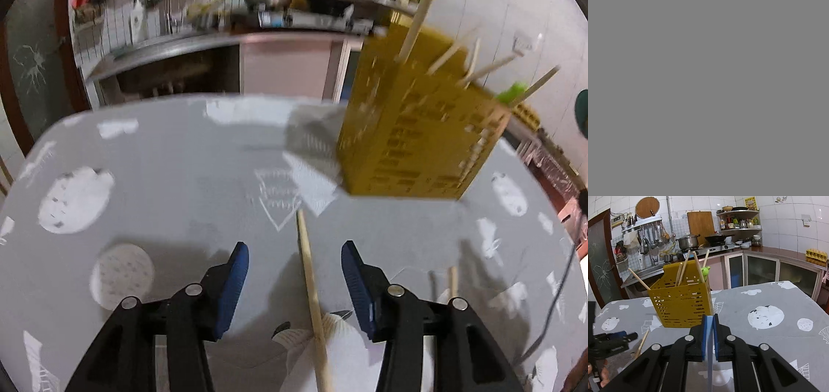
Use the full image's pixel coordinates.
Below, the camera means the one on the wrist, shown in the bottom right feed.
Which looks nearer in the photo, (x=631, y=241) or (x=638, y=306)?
(x=638, y=306)

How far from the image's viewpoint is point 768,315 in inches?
10.81

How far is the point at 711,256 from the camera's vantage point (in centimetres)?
117.0

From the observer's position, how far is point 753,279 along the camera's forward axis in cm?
144.6

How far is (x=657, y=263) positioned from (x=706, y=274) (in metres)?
1.353

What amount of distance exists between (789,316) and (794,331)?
5.9cm

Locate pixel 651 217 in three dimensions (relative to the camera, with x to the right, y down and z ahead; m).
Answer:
(-0.805, -1.062, 1.070)

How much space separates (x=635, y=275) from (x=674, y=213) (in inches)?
61.73

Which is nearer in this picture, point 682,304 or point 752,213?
point 682,304

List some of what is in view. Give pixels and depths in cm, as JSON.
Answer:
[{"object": "thin blue-grey utensil handle", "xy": [710, 366], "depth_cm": 10.6}, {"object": "yellow perforated utensil basket", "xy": [681, 303], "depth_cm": 25.5}, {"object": "green-topped utensil", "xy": [705, 271], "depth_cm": 21.4}]

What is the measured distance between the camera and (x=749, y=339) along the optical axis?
223 millimetres

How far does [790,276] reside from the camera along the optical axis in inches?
35.93

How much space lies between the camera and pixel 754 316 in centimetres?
28.5

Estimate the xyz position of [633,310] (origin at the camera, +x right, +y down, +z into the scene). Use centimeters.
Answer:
(-33.7, 7.6, 39.7)

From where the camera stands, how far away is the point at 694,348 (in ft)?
0.225

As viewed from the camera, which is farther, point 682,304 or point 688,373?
point 682,304

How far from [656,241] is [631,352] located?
1.422m

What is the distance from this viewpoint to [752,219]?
1441 mm
